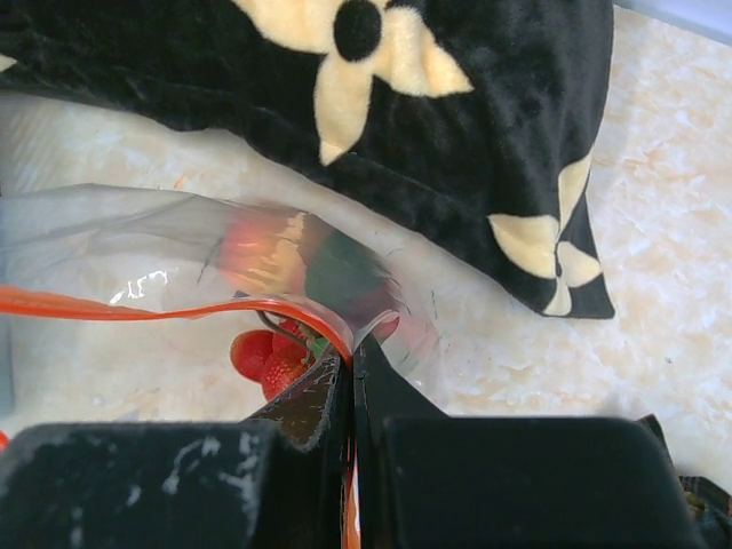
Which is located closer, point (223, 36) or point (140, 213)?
point (223, 36)

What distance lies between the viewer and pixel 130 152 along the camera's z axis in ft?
1.277

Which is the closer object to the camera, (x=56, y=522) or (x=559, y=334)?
(x=56, y=522)

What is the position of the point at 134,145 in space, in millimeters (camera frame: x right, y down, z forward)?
(-204, -117, 391)

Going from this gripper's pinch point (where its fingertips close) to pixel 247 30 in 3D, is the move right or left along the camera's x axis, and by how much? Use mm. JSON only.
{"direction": "left", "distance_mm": 68}

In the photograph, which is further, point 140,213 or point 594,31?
point 140,213

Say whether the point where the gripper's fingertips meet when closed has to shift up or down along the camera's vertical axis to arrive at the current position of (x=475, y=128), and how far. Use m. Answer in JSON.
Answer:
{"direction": "up", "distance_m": 0.113}

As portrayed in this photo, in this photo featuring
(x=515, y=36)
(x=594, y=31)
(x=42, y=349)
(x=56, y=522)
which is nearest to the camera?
(x=56, y=522)

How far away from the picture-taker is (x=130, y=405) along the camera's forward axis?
33.9cm

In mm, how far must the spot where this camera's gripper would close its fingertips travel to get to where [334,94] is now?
192

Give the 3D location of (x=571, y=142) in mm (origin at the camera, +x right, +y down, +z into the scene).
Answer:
(141, -93, 305)

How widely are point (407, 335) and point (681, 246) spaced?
0.264m

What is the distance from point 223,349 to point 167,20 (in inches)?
9.06

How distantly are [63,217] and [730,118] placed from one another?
0.624 metres

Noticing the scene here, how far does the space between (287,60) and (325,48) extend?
0.026m

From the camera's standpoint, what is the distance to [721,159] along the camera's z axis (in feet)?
1.394

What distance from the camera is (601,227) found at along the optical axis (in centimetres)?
39.9

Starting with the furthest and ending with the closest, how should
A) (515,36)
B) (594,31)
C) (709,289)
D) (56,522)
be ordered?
(709,289), (594,31), (515,36), (56,522)

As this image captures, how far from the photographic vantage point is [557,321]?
37.5cm

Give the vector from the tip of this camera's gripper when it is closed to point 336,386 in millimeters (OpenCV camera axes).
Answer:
(-3, 3, -52)

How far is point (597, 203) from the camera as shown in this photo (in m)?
0.405

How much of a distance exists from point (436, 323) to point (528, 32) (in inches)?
8.45

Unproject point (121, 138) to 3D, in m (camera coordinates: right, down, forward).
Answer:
(-0.215, -0.123, 0.392)

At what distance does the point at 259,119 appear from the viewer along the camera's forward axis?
320mm

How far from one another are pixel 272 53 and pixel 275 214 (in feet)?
0.445

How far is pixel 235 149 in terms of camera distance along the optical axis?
39.6 centimetres

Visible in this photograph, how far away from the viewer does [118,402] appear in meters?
0.339
